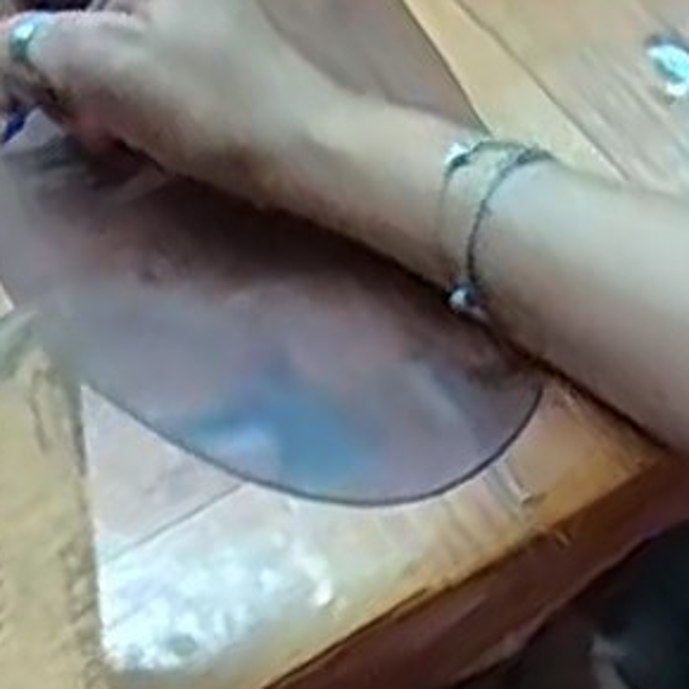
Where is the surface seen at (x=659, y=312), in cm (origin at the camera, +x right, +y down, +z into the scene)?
(7.4, -0.8, 40.3)

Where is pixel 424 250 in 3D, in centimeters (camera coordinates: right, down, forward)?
(2.1, -2.5, 43.5)

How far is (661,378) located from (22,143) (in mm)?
207

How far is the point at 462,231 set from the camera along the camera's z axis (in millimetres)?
425

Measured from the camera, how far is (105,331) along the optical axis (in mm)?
463

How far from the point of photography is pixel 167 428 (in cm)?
44.7

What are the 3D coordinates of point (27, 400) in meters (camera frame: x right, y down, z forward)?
(-0.065, 0.012, 0.338)

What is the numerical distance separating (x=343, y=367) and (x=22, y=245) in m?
0.104

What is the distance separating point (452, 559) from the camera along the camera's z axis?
1.395 ft

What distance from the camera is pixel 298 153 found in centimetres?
43.7

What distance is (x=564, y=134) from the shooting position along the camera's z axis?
50.2 cm

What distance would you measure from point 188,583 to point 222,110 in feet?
0.406

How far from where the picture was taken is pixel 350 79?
51.8 cm

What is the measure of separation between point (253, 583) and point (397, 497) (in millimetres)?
45

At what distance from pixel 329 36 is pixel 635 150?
0.340 feet

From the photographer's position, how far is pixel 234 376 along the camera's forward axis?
0.455 meters

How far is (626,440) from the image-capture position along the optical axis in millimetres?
438

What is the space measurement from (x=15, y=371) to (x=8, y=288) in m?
0.134
